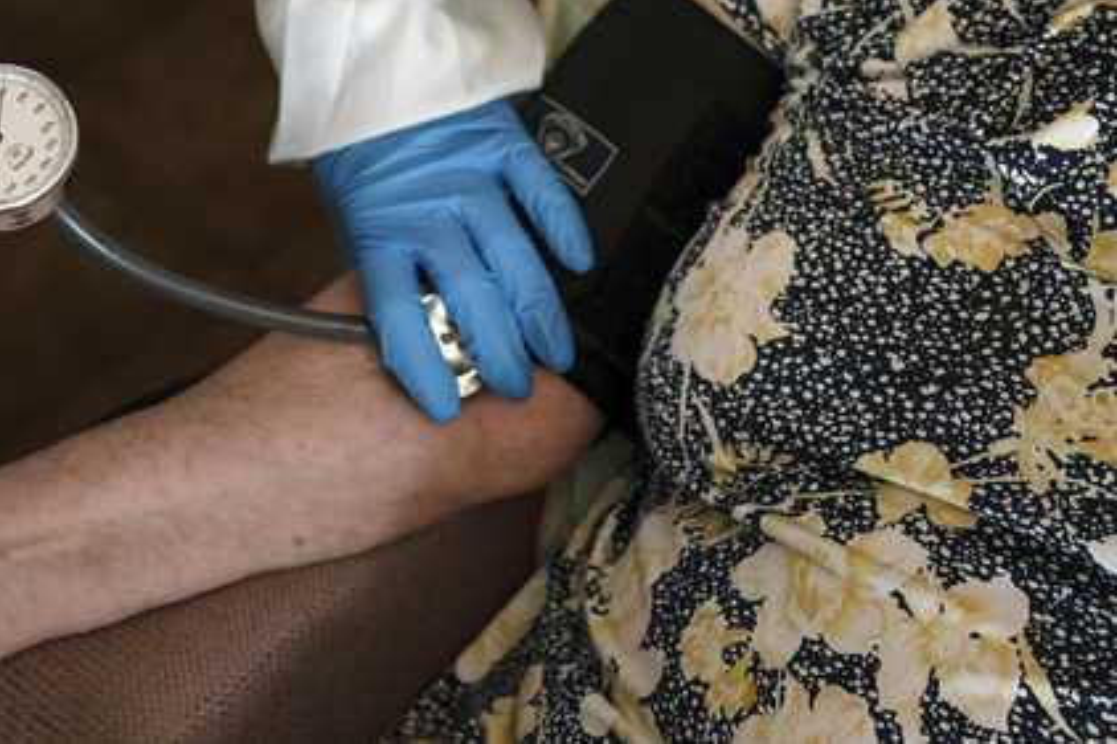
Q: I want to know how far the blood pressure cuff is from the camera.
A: 103.2 cm.
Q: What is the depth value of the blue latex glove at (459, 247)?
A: 103.1 cm.
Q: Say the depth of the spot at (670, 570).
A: 96.3 cm.
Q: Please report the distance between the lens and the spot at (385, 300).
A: 100.6 cm.
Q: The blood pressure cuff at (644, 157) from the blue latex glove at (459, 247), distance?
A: 8.0 cm.
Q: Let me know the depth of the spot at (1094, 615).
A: 89.5 cm.
